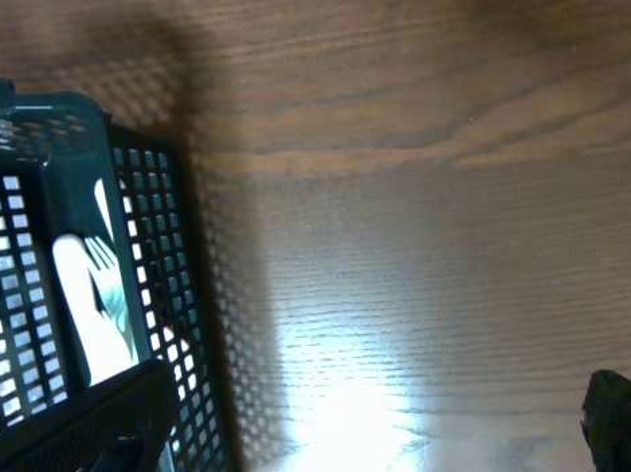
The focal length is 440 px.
(1) Check whether the fork seen at (x=105, y=270) lies right of the TCP.
Solution: No
(2) Work out how much the end effector should move sideways and vertically to point at the black basket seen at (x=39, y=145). [cm]
Solution: Left 20.4 centimetres, up 1.5 centimetres
(3) remaining fingertip advance to the black basket? [cm]
Solution: 18.5 centimetres
(4) Estimate how much forward motion is left before the fingertips come level with the fork seen at (x=105, y=270). [cm]
Solution: 18.2 centimetres
